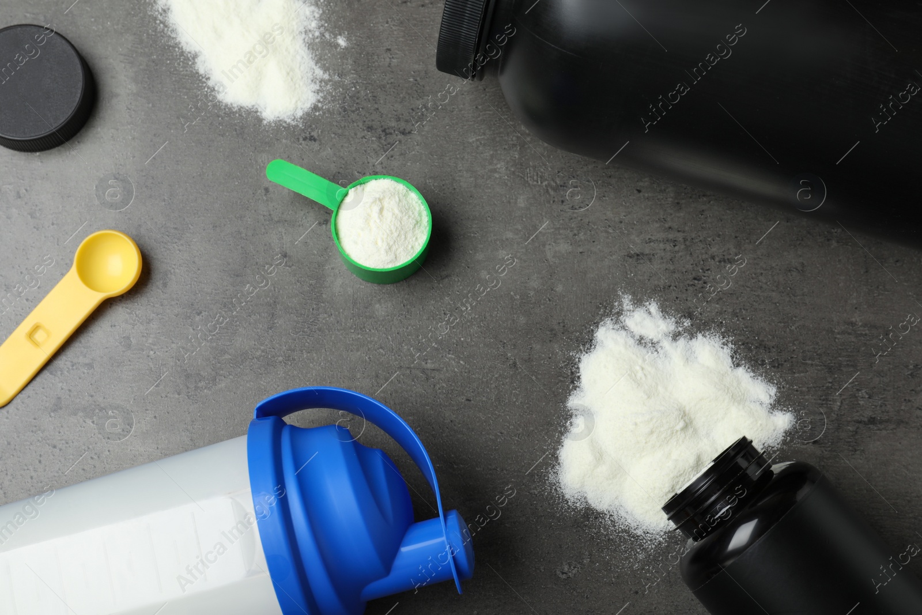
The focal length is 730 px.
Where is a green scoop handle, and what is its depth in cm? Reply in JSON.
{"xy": [305, 184], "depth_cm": 47.0}
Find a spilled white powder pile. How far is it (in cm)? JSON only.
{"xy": [657, 416], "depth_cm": 45.6}
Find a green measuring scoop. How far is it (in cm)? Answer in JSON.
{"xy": [334, 202], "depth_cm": 47.1}
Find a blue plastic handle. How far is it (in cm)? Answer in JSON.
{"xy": [369, 414], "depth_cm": 42.2}
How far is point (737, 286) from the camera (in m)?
0.491
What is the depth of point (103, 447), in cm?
47.7
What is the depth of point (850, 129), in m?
0.395
